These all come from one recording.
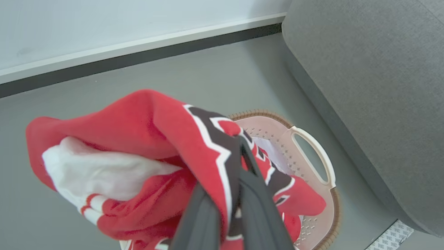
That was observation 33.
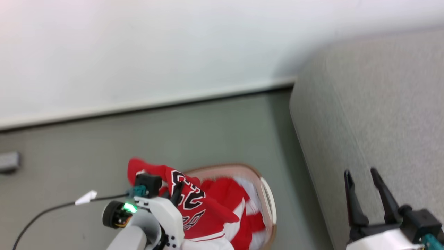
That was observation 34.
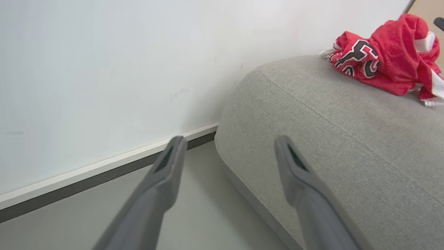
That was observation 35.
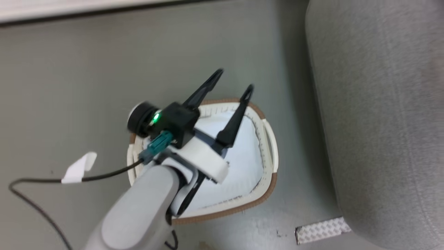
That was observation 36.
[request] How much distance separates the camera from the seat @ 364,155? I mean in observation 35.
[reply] about 12.2 inches
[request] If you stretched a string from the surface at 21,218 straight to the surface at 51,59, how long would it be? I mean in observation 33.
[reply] about 12.4 inches
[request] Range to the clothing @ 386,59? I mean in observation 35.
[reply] about 14.1 inches
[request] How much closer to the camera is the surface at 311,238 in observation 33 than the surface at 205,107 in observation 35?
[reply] 11.1 inches
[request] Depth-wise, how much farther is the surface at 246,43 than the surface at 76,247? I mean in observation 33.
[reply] about 11.8 inches
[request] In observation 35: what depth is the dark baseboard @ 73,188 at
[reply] about 18.7 inches
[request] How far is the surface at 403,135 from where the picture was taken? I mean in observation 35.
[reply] about 12.5 inches
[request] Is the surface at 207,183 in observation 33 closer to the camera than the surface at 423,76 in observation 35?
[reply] yes
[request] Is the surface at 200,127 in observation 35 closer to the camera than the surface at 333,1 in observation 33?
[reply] no
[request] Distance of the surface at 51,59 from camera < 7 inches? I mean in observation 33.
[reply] no
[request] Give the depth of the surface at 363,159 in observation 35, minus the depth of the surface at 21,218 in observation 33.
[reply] -2.7 inches
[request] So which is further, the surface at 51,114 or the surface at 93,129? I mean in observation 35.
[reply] the surface at 93,129
